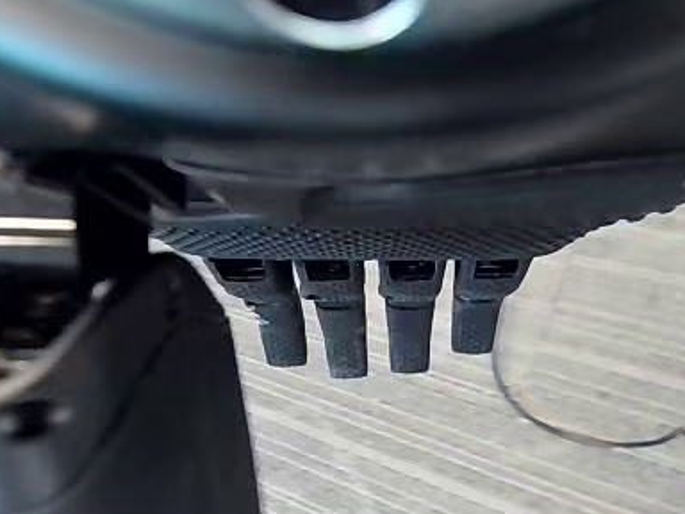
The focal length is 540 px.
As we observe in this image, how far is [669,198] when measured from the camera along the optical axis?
2.73 inches

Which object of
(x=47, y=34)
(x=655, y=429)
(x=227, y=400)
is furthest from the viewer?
(x=655, y=429)

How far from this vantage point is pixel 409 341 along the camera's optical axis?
0.611 ft

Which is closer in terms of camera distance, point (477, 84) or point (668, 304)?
point (477, 84)

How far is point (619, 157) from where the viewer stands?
6.3cm

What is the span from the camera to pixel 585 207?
7.1 centimetres

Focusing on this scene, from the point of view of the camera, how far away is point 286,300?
0.145 m

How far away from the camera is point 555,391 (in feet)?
1.984

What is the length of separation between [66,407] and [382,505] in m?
0.691

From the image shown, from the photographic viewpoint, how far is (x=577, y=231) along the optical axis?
8.1 cm

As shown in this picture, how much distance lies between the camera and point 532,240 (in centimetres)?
8.4

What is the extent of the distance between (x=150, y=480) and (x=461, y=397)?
0.641 metres

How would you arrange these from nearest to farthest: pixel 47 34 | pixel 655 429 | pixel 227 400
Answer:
1. pixel 47 34
2. pixel 227 400
3. pixel 655 429

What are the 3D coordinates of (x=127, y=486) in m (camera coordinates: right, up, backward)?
(-0.023, -0.025, -0.058)

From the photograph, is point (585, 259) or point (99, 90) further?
point (585, 259)

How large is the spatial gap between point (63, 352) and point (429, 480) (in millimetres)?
668

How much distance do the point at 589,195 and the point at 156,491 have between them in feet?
0.209

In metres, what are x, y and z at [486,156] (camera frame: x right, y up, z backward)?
(0.016, 0.011, -0.061)

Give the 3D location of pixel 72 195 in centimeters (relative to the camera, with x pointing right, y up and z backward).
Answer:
(-2.6, 0.6, -5.6)

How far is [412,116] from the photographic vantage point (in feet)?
0.181

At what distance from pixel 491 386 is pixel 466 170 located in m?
0.630

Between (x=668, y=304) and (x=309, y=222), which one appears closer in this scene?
(x=309, y=222)
